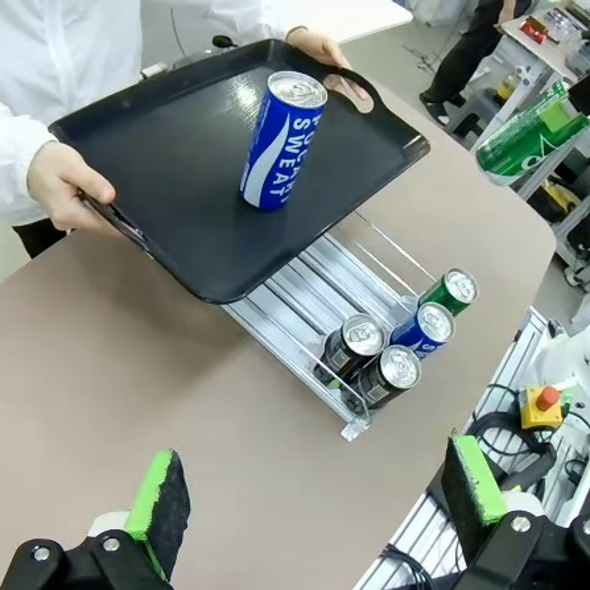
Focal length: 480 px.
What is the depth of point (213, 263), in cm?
46.5
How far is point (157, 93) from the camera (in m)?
0.538
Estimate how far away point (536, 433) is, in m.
0.825
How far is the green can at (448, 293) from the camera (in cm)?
60.6
